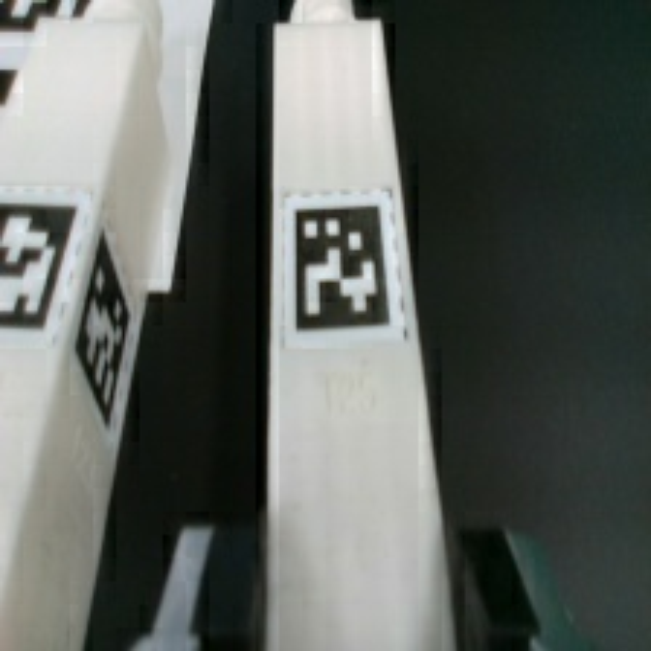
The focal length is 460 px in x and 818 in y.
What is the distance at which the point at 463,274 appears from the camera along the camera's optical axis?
0.134 m

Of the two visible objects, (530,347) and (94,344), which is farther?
(530,347)

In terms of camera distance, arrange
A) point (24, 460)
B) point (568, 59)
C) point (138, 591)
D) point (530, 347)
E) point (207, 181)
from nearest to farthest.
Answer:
point (24, 460) → point (138, 591) → point (530, 347) → point (207, 181) → point (568, 59)

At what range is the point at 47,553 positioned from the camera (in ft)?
0.263

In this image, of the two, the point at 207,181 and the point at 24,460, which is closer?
the point at 24,460

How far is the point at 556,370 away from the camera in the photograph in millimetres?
123

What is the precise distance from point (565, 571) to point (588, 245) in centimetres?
6.2

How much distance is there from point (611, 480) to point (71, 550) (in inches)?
4.69

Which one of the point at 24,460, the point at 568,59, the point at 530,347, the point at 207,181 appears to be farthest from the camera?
the point at 568,59

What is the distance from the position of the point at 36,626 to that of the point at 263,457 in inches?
1.95

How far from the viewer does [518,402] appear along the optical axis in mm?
119

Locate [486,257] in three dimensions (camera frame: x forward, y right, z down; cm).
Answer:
(13.6, 4.6, -1.1)

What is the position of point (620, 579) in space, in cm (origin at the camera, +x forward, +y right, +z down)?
(10.3, 6.5, 3.3)

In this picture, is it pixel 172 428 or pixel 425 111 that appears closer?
pixel 172 428

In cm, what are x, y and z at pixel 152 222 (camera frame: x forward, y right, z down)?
(12.9, -5.0, -1.5)

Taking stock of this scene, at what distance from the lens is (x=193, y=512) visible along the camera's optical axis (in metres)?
0.107

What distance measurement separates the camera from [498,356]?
124 mm

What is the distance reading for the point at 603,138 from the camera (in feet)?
0.512

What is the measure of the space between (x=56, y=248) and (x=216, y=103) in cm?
7.5

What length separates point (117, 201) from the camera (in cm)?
10.5

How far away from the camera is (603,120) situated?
159 mm

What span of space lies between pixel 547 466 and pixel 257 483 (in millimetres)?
71
